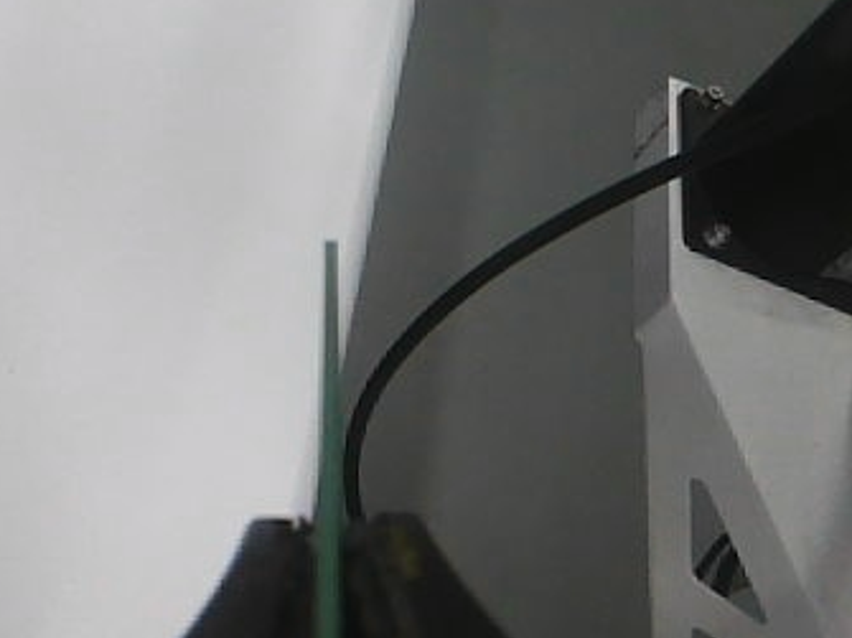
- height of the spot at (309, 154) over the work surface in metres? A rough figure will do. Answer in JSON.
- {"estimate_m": 0.00}
